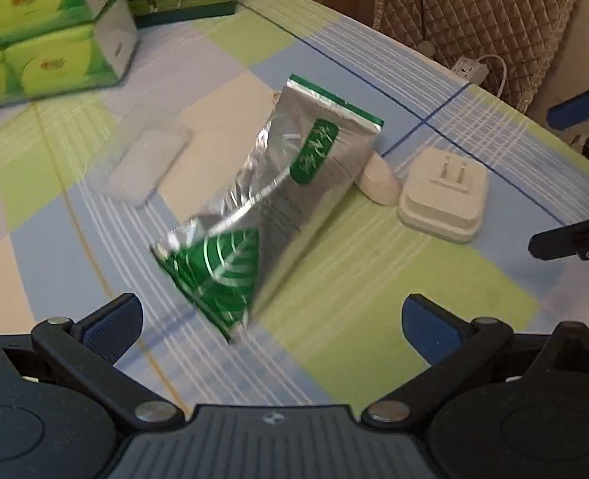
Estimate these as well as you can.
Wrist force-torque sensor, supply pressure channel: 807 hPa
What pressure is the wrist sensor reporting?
807 hPa
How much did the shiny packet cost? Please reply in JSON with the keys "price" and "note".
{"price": null, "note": "The photo can't show what the packet cost."}
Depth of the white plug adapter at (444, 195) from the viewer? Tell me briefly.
About 26.7 centimeters.
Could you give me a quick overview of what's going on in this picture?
A dark gripper reaches in over a patterned surface, where a shiny silver and green packet lies in the middle. A white object with prongs sits to its right and a clear, pale item to its left. Green packaging shows in the top left corner.
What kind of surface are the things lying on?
They are lying on a cloth-like surface with a patchwork of green, blue and pale patches.
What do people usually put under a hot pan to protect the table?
A trivet or heatproof mat
